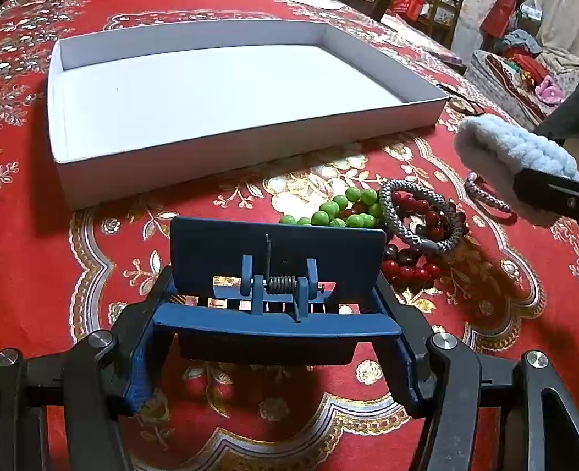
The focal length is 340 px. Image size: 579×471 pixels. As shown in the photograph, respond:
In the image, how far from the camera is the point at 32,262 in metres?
0.133

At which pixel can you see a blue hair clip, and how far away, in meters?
[278, 274], 0.098 meters

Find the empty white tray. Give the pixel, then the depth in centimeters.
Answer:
(220, 164), 19.4 centimeters

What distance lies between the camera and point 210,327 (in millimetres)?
77

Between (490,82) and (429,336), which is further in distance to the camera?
(490,82)

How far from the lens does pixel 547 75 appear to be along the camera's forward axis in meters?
2.084

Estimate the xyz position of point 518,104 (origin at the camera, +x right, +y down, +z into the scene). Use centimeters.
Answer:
(177.7, -92.8, 201.9)

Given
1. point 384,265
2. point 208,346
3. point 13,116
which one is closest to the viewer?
point 208,346

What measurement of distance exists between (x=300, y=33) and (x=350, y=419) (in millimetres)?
418

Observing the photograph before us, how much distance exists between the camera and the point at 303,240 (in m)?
0.096

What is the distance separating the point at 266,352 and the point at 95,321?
3.15 inches

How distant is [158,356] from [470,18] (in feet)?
12.854

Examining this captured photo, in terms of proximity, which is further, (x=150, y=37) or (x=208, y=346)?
(x=150, y=37)

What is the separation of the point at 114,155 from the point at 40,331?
0.092 meters

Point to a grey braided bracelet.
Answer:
(421, 219)

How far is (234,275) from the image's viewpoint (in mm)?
98

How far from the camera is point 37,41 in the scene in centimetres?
29.5

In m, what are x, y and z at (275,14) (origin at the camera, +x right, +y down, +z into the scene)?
(-0.020, -0.379, 0.496)

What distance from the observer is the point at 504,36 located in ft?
7.918

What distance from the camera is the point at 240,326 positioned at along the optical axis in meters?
0.079
